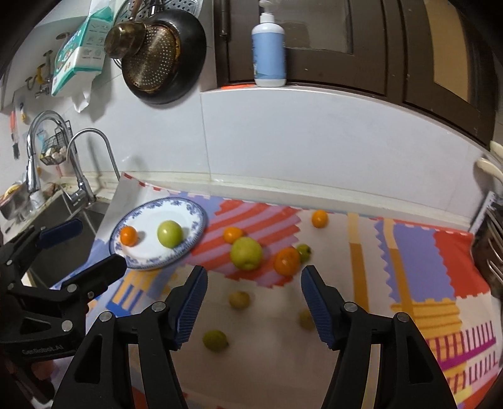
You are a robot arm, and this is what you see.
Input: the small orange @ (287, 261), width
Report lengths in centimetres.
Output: 3.8 centimetres
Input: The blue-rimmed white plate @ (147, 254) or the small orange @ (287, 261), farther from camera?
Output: the blue-rimmed white plate
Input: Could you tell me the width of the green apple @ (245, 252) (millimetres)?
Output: 46 millimetres
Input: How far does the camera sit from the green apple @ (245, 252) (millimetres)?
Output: 272 millimetres
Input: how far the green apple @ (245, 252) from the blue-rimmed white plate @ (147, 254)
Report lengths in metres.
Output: 0.191 metres
